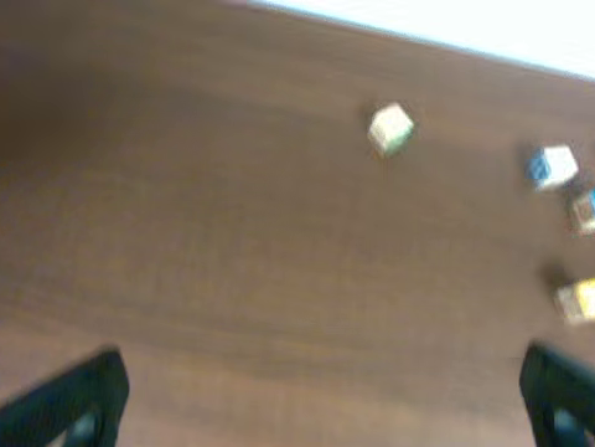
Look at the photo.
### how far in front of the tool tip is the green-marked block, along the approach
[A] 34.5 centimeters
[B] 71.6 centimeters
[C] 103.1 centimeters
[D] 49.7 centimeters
A

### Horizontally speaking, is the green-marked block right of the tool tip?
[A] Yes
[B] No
A

